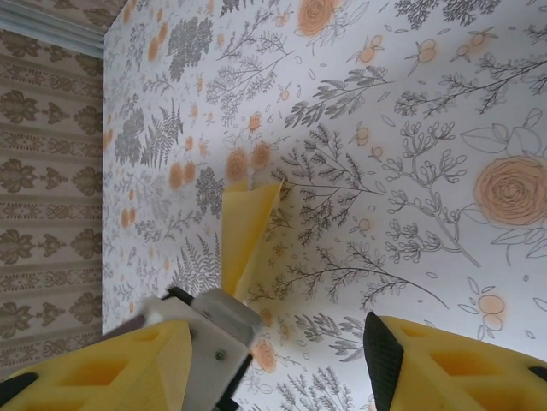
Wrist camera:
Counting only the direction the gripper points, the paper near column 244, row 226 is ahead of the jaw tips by 21 cm.
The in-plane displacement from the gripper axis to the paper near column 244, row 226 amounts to 3 cm left and 8 cm down.
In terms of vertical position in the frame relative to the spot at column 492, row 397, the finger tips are further up.
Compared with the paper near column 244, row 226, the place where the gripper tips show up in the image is lower.
